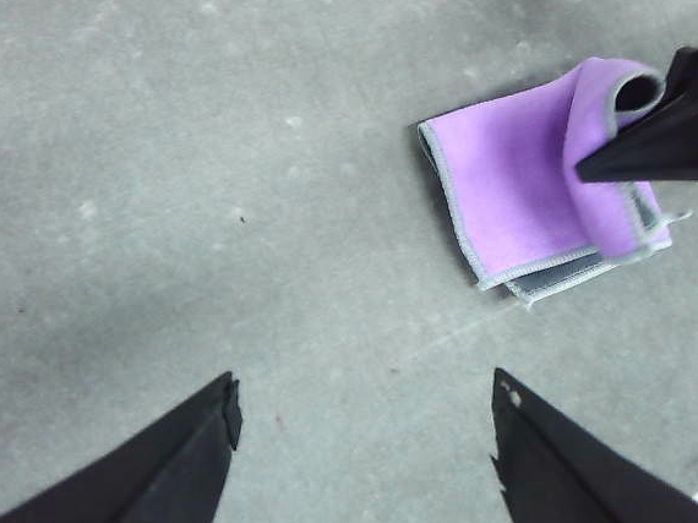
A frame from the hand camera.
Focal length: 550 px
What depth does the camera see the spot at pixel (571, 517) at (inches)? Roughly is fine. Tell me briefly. The range from the camera to the spot at pixel (571, 517) is 3 in.
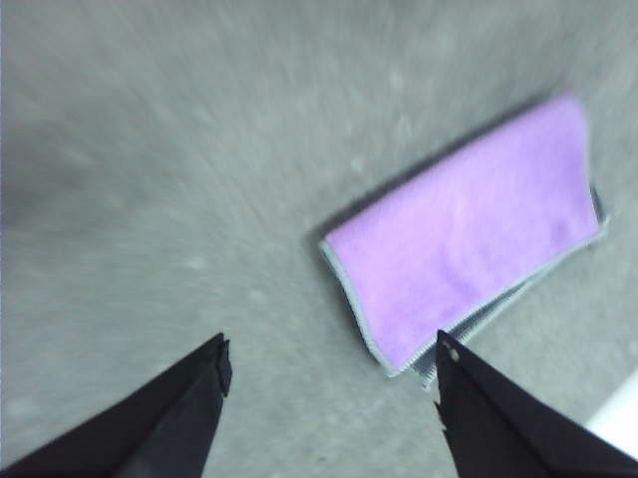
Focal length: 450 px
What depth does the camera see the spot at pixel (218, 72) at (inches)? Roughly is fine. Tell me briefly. The range from the camera to the spot at pixel (218, 72) is 11 in.
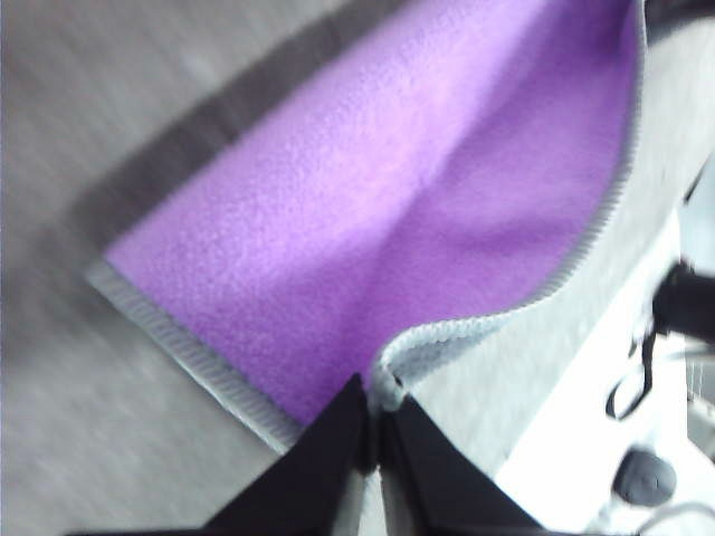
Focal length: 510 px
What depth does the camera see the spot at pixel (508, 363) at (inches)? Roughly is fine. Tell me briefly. The range from the camera to the spot at pixel (508, 363) is 12 in.
